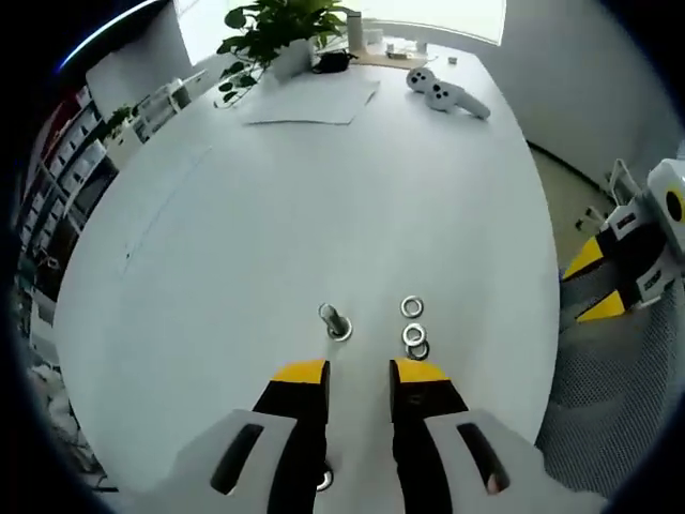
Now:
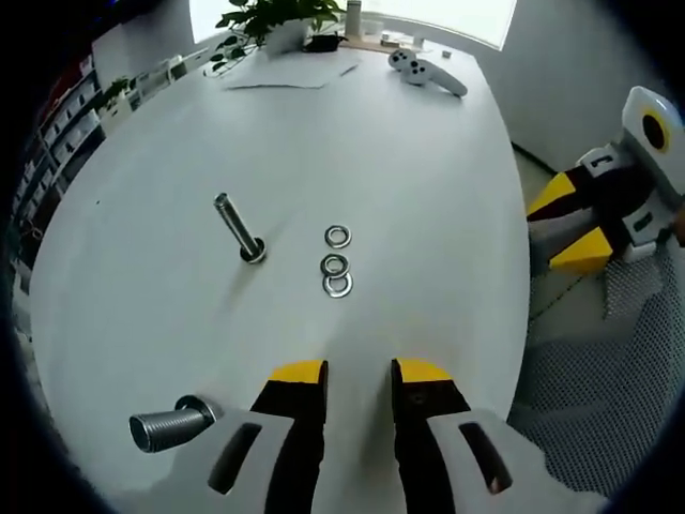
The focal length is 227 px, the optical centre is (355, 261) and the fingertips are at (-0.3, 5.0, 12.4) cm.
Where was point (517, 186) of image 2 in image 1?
[544, 207]
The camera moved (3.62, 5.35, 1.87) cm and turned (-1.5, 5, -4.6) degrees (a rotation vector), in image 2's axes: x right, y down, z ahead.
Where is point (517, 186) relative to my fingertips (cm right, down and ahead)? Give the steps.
Match in image 1: (544, 207)
Lens distortion: too large to triangulate
Depth by eye ≈ 20.8 cm
Right of the camera ≈ 19.2 cm
Down from the camera ≈ -8.8 cm
Offset = (right, down, depth) - fingertips = (19.2, -8.8, 20.8) - (-0.3, 5.0, 12.4) = (19.5, -13.8, 8.4) cm
Would the fingertips close on that exact spot? no
